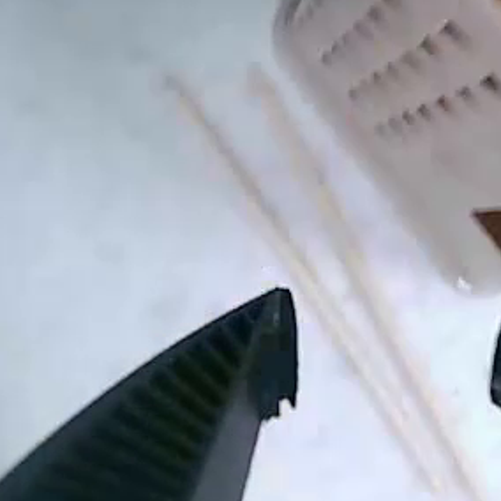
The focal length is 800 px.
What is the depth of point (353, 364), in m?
0.329
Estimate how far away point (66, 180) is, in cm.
31.1
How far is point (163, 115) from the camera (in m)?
0.322
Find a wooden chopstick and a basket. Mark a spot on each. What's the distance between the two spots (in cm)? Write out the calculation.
Wooden chopstick: at (346, 341), depth ~ 32.9 cm
Basket: at (461, 103), depth ~ 22.1 cm
Offset across the image ~ 9.3 cm
Depth offset = 32.9 - 22.1 = 10.8 cm
Straight-line distance = sqrt(offset across the image**2 + depth offset**2) = sqrt(9.3**2 + 10.8**2) = 14.3 cm
